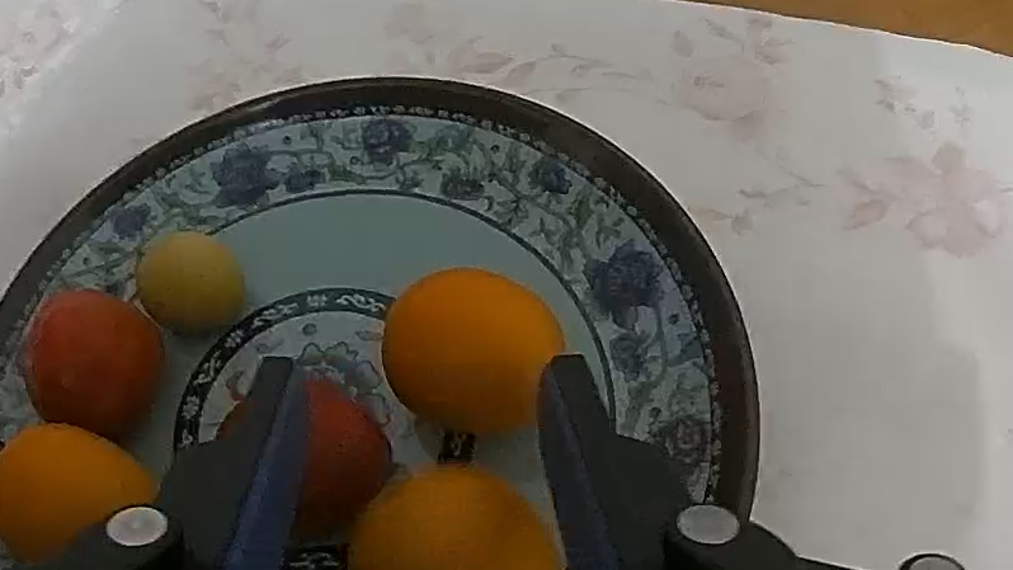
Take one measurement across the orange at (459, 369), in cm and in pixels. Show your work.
Physical span ≈ 3.0 cm
Opposite edges: (438, 423), (498, 275)
Span in the image = √((498 - 438)² + (423 - 275)²) = 160 px
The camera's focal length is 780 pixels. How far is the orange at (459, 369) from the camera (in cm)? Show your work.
Distance from the camera = focal length · physical span / span in the image = 780 · 3.0 / 160 = 14.6 cm
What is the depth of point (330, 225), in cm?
19.3
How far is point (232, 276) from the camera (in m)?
0.175
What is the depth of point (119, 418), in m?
0.154
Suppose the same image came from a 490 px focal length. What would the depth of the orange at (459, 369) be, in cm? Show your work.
Distance from the camera = focal length · physical span / span in the image = 490 · 3.0 / 160 = 9.2 cm
